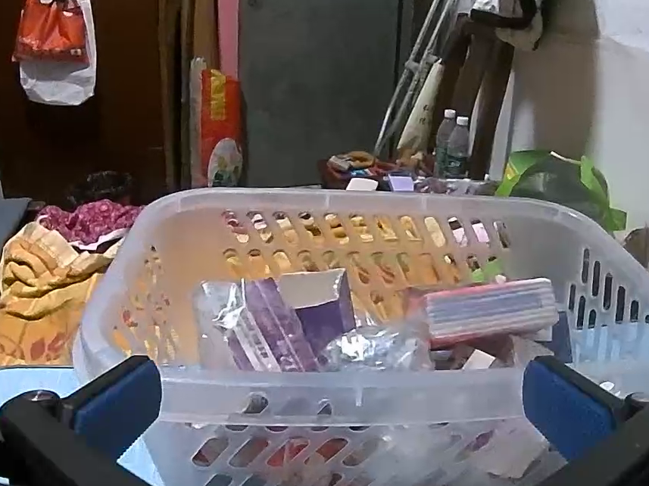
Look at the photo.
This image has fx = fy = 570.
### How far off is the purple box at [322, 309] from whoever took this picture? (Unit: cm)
28.9 centimetres.

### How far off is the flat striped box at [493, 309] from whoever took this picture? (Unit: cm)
29.1 centimetres.

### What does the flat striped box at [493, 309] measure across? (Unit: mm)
28 millimetres.

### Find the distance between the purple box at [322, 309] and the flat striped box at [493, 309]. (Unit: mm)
90 millimetres.

